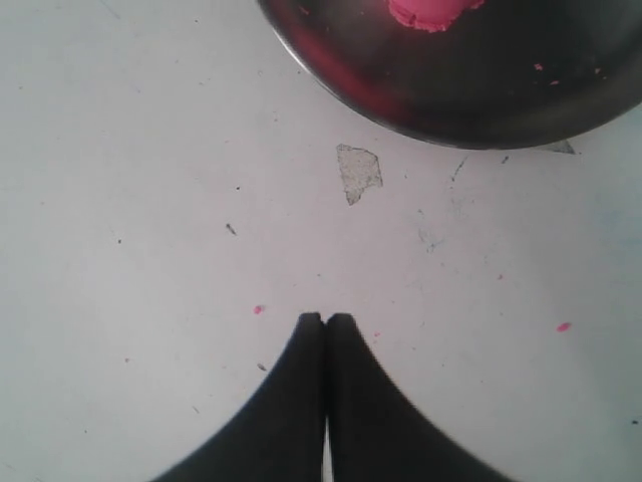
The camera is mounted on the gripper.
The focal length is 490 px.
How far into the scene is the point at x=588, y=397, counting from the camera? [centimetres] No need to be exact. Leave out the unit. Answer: 27
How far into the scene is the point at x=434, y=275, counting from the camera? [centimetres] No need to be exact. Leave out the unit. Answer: 27
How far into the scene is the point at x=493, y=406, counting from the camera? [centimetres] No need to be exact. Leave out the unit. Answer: 27
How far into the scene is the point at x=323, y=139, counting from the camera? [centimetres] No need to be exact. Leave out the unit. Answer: 26
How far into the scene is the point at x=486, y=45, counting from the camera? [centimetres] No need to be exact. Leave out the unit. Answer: 25
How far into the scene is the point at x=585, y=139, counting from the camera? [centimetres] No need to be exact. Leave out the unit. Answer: 27
